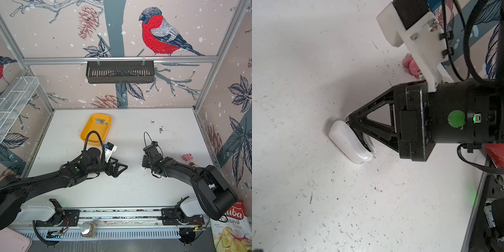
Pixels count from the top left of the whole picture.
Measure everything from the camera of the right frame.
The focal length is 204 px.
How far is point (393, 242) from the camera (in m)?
0.247
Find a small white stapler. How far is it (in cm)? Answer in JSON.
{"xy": [349, 146], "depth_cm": 25.1}
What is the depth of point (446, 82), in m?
0.217
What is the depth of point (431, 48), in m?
0.197
